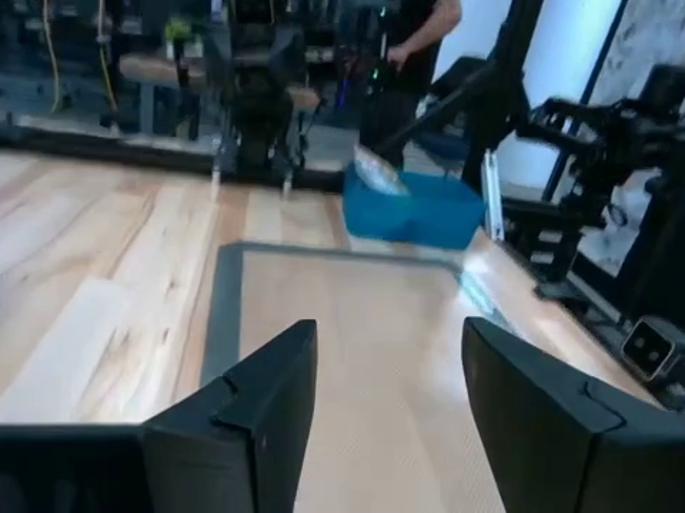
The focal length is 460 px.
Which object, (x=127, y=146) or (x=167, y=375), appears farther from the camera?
(x=127, y=146)

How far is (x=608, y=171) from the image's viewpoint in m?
0.80

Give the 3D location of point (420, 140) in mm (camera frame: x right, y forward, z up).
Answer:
(136, 803, 202)

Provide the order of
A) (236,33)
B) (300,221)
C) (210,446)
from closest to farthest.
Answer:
(210,446)
(236,33)
(300,221)

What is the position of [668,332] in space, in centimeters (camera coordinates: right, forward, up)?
(29.0, 40.1, -6.8)

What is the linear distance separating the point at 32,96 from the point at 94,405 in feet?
14.62

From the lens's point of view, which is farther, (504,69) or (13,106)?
(13,106)

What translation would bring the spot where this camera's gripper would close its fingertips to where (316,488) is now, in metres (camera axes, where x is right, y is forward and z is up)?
(-0.027, 0.152, -0.112)

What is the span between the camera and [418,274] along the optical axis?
54.4cm

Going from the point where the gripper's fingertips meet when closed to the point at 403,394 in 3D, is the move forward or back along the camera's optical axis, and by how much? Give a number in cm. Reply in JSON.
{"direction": "forward", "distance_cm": 23.8}

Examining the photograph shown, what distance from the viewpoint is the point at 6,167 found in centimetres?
60.5

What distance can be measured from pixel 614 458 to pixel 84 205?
1.965 ft

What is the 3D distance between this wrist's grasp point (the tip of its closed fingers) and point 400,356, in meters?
0.29

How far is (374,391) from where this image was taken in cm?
34.4

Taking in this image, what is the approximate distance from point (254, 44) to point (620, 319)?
8.374 feet

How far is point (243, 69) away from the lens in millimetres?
536

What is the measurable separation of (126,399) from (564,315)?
444 millimetres

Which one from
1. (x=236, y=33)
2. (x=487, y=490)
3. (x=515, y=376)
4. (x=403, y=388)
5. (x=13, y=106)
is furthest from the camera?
(x=13, y=106)

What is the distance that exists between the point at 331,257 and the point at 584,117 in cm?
57.1

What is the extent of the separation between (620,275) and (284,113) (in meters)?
2.43

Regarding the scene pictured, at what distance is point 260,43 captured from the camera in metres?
0.53

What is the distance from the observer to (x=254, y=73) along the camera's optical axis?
0.54 m

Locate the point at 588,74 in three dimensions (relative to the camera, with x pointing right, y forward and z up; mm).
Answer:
(1491, 2757, 1102)

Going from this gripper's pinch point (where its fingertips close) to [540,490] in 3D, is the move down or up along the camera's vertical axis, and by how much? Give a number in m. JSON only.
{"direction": "down", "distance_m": 0.017}

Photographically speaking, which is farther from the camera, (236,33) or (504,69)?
(504,69)

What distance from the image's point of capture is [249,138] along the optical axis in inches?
27.71

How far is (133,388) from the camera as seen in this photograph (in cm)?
30.5
